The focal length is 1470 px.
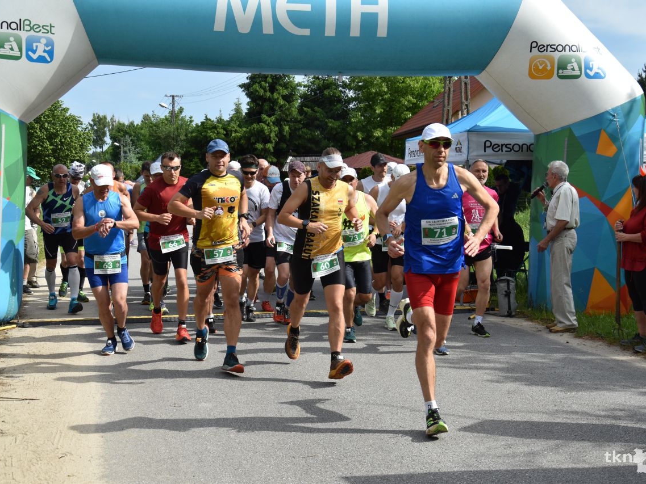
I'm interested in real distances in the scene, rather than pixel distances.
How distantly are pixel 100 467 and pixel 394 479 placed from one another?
1756 millimetres

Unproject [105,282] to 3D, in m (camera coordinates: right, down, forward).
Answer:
(-2.21, 0.41, 14.99)

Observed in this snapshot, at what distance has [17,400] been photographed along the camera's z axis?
1165 centimetres

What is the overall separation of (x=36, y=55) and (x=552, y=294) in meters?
6.88

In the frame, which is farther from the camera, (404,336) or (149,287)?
(149,287)

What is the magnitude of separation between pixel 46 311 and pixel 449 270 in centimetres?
1159

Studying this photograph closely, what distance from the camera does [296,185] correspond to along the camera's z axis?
1935cm

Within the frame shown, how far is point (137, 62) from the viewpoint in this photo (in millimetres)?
18259

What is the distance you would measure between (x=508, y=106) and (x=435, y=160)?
10.1 m

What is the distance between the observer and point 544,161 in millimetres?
20723

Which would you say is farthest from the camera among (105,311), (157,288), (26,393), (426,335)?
(157,288)

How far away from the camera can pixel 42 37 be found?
17.3m

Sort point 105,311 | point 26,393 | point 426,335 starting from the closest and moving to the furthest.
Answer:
point 426,335 < point 26,393 < point 105,311

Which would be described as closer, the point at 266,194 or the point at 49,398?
the point at 49,398

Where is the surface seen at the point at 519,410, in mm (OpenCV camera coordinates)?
(1468, 1264, 11042)

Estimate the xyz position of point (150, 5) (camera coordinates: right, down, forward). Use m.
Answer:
(-2.04, -2.80, 17.46)

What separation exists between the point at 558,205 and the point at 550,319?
2076 mm

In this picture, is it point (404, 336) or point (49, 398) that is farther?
point (404, 336)

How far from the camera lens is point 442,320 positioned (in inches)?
440

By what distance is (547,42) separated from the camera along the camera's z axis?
1869 cm

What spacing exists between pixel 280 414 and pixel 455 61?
8999 mm

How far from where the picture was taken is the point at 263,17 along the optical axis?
17815 mm

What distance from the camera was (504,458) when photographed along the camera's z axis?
350 inches
